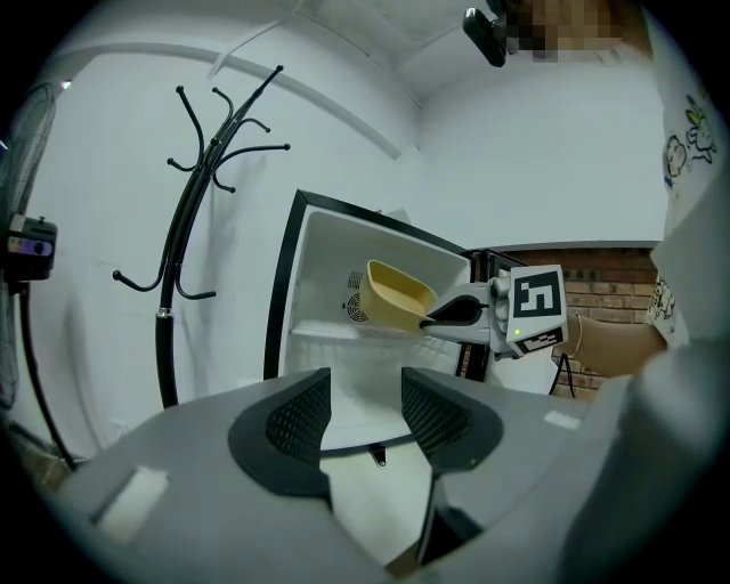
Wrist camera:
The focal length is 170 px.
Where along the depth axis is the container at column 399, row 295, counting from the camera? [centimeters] That's 33.3 centimeters.
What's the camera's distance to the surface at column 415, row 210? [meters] Looks like 1.027 meters.
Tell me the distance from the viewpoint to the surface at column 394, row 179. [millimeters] Depth: 964 millimeters.
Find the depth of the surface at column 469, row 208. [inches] Depth: 31.3 inches.
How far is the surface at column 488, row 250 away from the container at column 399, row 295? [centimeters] That's roughly 23.9 centimeters.
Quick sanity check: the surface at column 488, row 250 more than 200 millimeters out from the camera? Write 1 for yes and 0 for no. 1
